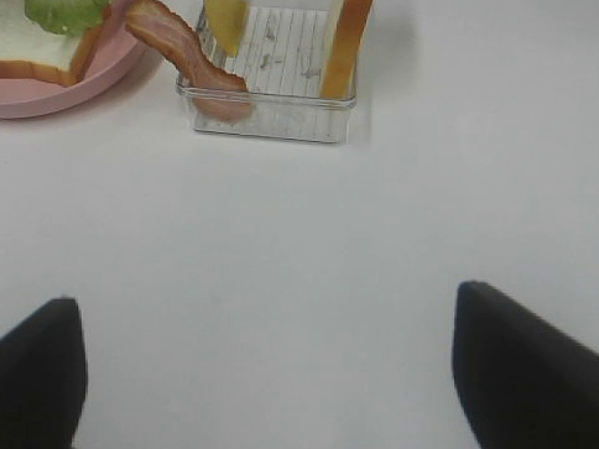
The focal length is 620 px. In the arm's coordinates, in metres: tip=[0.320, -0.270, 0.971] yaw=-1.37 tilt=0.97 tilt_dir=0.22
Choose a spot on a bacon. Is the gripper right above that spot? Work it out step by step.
Bacon: at (151, 21)
Spot straight below the gripper: below the picture
Gap right in the picture ~ -0.075 m
Gap up in the picture ~ 0.301 m
Picture right, in the arm's axes = (cos(yaw), sin(yaw)) = (cos(-1.37), sin(-1.37)) = (0.199, -0.980)
Picture up, in the arm's axes = (-sin(yaw), cos(yaw)) = (0.980, 0.199)
Move = gap right * picture right + gap up * picture up = -0.075 * (0.199, -0.980) + 0.301 * (0.980, 0.199) = (0.280, 0.133) m
Goal = tip + move = (0.320, -0.270) + (0.280, 0.133) = (0.600, -0.137) m
Length of the move = sqrt(0.280**2 + 0.133**2) = 0.310 m
Lined up (within 0.02 m)? 0.310 >= 0.02, so no
